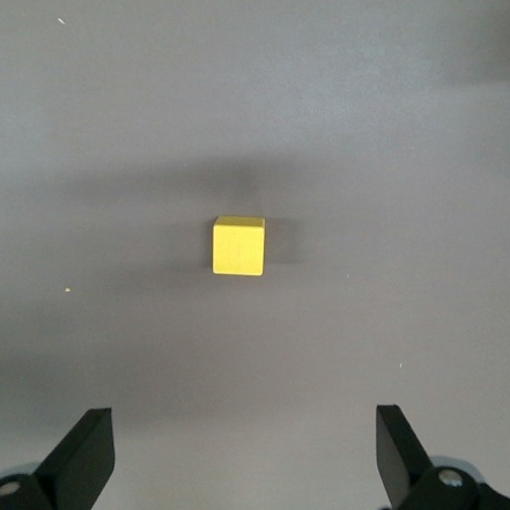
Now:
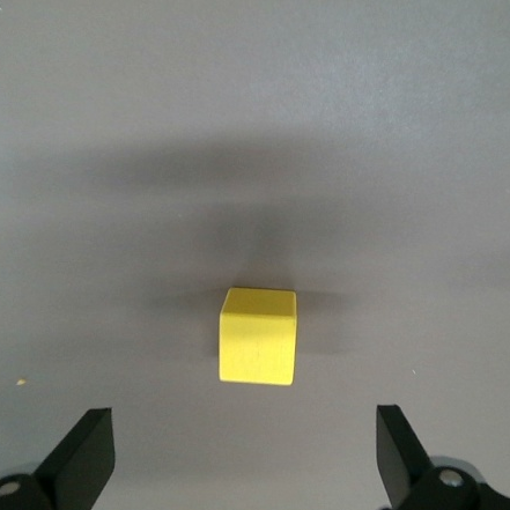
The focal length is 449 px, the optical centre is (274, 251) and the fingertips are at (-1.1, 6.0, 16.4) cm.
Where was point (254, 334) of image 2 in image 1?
[237, 239]
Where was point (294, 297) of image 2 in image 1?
[264, 220]
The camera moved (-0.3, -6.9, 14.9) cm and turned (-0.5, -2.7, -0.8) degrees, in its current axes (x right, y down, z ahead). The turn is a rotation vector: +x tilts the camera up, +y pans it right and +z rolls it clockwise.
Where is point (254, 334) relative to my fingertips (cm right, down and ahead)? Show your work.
Match in image 1: (237, 239)
Lens distortion: small
With the camera's turn undone = (237, 239) rotated by (0.5, 2.7, 0.8) degrees = (258, 235)
Shift in y = 235 - 334 = -99 px
Pixels from centre = 235 - 251 = -16 px
Depth = (focal length * move down - pixels from centre * move ahead) / shift = (449 * (-6.9) - (-16) * 14.9) / (-99) = (-3098.1 - (-238.4)) / (-99) = -2859.7 / (-99) = 28.9 cm
Right of the camera = (x - centre x) * depth / focal length = (254 - 274) * 28.9 / 449 = -1.3 cm
Down from the camera = (y - centre y) * depth / focal length = (334 - 251) * 28.9 / 449 = 5.3 cm
From the fingertips = (right, down, depth) - fingertips = (-1.3, 5.3, 28.9) - (-1.1, 6.0, 16.4) = (-0.2, -0.7, 12.5) cm
Between the fingers? no
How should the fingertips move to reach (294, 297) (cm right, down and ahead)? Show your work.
Match in image 1: (264, 220)
Lens distortion: small
With the camera's turn undone = (264, 220) rotated by (0.5, 2.7, 0.8) degrees = (286, 216)
Shift in y = 216 - 297 = -81 px
Pixels from centre = 216 - 251 = -35 px
Depth = (focal length * move down - pixels from centre * move ahead) / shift = (449 * (-6.9) - (-35) * 14.9) / (-81) = (-3098.1 - (-521.5)) / (-81) = -2576.6 / (-81) = 31.8 cm
Right of the camera = (x - centre x) * depth / focal length = (294 - 274) * 31.8 / 449 = 1.4 cm
Down from the camera = (y - centre y) * depth / focal length = (297 - 251) * 31.8 / 449 = 3.3 cm
From the fingertips = (right, down, depth) - fingertips = (1.4, 3.3, 31.8) - (-1.1, 6.0, 16.4) = (2.5, -2.7, 15.4) cm
Between the fingers? no
